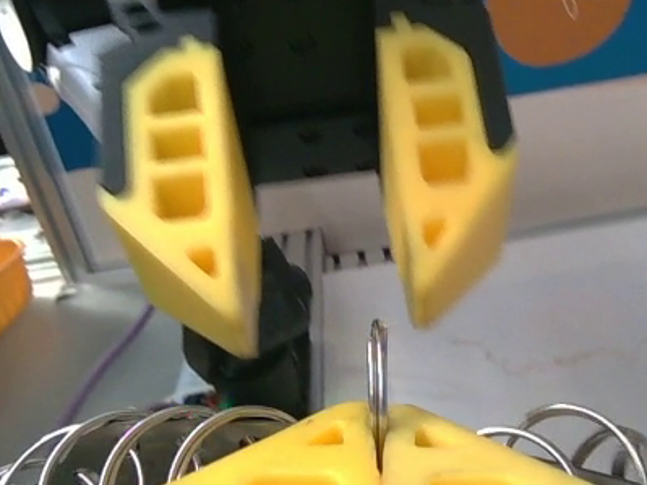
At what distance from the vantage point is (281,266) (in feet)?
1.487

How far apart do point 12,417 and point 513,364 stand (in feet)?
1.413

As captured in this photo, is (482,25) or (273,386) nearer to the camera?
(482,25)

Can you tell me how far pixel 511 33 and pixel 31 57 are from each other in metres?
0.474

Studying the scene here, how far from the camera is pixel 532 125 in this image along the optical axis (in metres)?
0.724

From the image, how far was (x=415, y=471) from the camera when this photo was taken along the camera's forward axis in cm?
7.3

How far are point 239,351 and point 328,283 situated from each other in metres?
0.556

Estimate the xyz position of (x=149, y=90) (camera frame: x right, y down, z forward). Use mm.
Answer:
(-36, -32, 136)

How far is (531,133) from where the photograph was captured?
2.393 ft

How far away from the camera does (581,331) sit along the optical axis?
53.2 centimetres

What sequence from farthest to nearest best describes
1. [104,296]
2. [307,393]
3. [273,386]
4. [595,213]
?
[595,213] > [104,296] > [307,393] > [273,386]

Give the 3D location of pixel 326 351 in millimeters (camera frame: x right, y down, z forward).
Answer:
(4, 97, 578)

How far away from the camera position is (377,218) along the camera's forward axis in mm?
777

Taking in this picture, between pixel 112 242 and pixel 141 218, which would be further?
pixel 112 242

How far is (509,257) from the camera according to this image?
2.146 feet

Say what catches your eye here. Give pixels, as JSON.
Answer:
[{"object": "thin metal ring", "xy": [378, 364]}]

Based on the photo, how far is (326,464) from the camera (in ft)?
0.244

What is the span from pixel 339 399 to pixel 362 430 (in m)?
0.449
